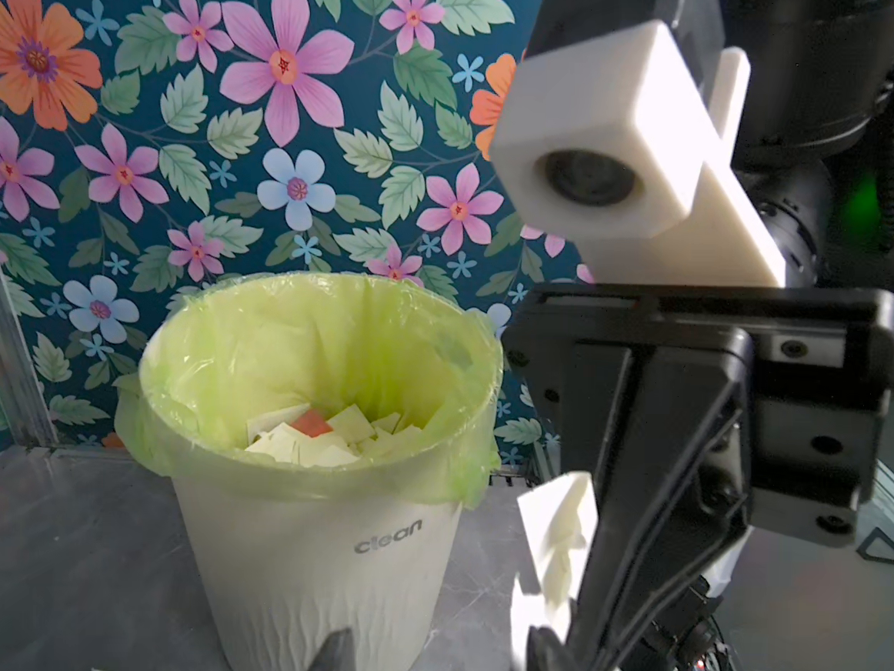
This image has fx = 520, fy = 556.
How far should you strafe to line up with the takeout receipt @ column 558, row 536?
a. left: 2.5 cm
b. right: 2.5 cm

b

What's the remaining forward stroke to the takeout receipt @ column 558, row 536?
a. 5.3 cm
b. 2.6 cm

b

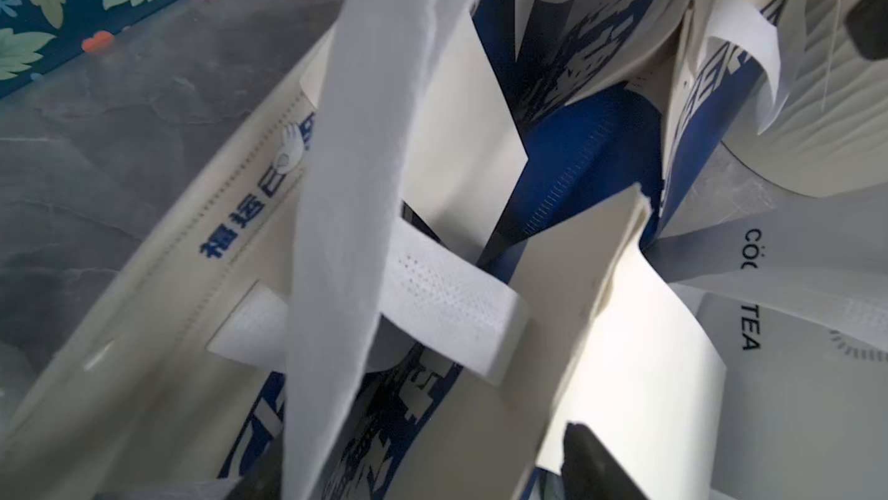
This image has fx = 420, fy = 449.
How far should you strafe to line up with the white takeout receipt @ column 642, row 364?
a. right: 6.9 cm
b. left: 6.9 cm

a

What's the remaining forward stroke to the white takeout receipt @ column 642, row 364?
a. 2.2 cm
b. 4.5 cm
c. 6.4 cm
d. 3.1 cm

b

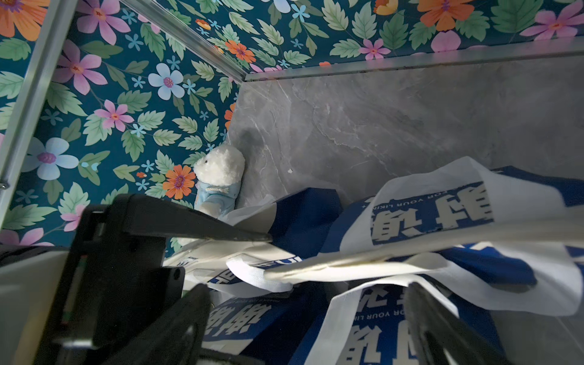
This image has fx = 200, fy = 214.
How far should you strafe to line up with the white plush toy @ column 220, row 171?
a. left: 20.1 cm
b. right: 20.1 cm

a

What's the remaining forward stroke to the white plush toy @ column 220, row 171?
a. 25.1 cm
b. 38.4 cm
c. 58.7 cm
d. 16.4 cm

b

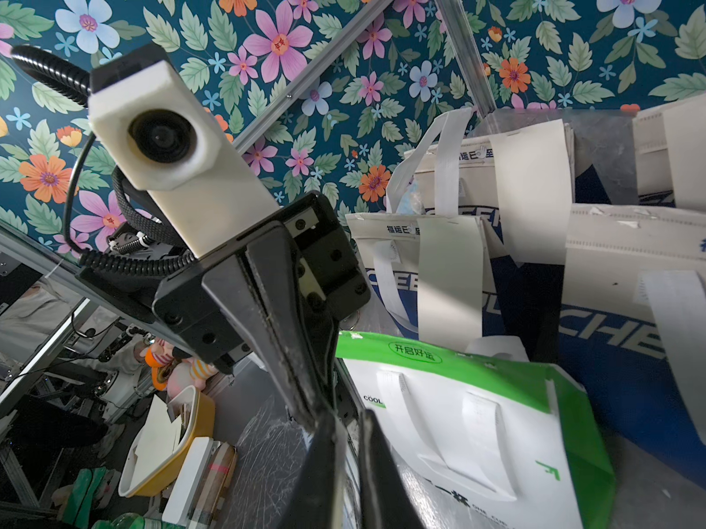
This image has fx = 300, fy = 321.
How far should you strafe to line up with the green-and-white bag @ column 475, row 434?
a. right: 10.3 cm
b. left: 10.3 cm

a

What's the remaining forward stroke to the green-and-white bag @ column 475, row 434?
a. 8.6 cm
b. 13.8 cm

a

